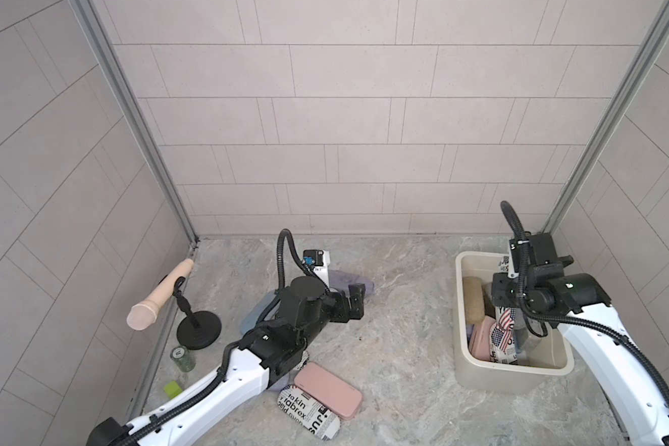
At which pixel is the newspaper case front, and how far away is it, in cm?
(323, 424), 81.3 cm
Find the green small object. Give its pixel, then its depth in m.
(185, 360), 0.875 m
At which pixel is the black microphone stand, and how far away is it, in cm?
(195, 332), 96.5 cm
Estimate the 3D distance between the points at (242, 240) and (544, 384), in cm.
96.0
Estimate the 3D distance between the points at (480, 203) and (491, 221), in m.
0.091
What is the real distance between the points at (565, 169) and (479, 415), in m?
0.730
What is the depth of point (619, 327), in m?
0.487
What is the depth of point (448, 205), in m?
1.173
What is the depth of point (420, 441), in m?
0.822
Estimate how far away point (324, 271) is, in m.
0.694
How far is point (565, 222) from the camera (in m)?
1.179
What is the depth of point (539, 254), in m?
0.586
